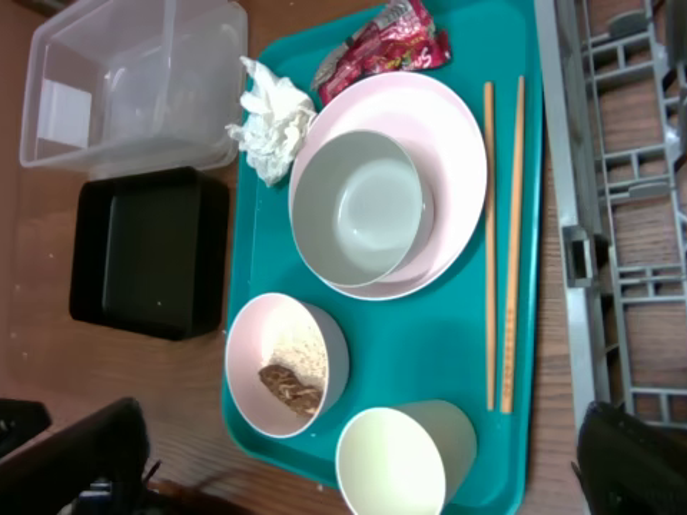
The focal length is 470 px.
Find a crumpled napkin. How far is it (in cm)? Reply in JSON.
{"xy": [271, 116], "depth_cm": 44.8}
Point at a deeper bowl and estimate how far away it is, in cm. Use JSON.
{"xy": [358, 208], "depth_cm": 40.1}
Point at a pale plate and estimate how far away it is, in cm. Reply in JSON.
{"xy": [458, 158], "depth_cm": 34.7}
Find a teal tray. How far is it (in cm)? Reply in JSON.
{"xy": [394, 344], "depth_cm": 38.0}
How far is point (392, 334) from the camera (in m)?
0.381
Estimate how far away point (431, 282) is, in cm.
36.5
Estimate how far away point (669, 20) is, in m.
0.232
